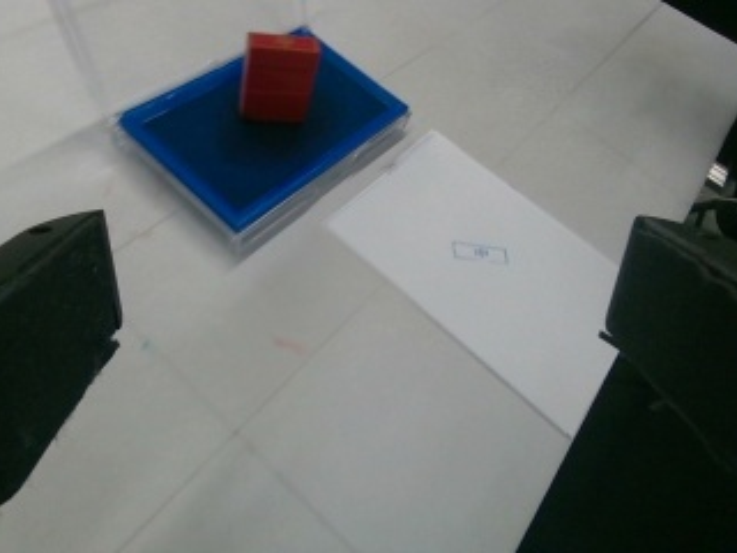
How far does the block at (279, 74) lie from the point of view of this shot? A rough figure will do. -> ~0.23 metres
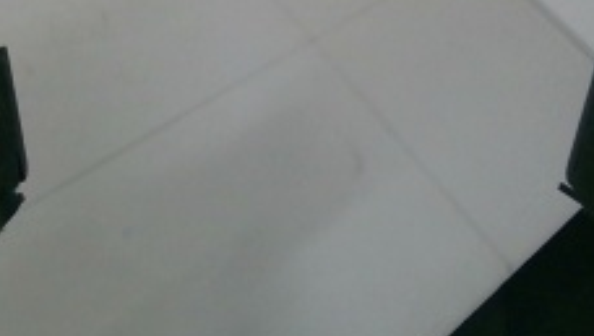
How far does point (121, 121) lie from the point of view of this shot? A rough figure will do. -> ~0.19 metres
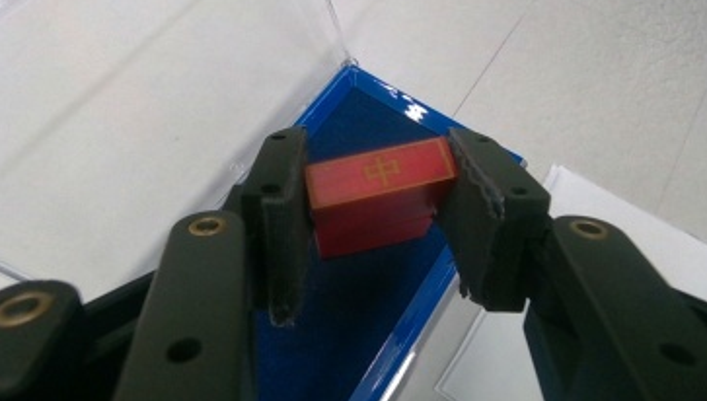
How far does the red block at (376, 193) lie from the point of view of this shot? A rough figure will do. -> ~0.08 metres
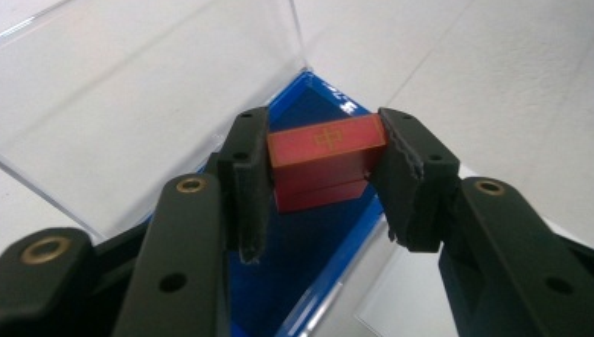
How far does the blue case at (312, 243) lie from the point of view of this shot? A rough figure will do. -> ~0.15 metres
